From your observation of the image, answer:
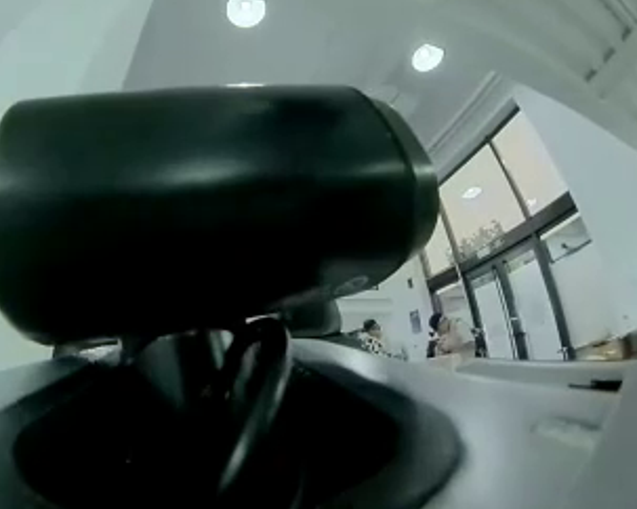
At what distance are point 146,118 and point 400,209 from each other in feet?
0.274

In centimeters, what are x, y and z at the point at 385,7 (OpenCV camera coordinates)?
(43.6, -120.2, 139.8)

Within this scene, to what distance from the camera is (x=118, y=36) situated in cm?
56.9

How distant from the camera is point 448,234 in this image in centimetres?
708.8

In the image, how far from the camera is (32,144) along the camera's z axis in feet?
0.181

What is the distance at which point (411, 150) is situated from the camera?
0.112m

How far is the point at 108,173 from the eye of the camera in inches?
2.51

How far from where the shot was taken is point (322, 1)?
1.299 meters

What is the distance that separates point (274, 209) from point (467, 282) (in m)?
7.252

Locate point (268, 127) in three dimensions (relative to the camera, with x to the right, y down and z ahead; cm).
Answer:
(-1.3, -3.7, 8.8)

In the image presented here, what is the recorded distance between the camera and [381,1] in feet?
4.469

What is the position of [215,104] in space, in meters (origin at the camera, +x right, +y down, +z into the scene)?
(-0.028, -0.044, 0.083)

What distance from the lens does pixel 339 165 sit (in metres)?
0.096

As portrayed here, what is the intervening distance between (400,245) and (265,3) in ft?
5.389

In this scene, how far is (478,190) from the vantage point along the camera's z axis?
6.506m

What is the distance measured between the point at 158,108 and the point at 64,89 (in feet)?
1.708

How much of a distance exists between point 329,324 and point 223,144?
0.960 m

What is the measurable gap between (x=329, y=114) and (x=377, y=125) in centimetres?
1.8
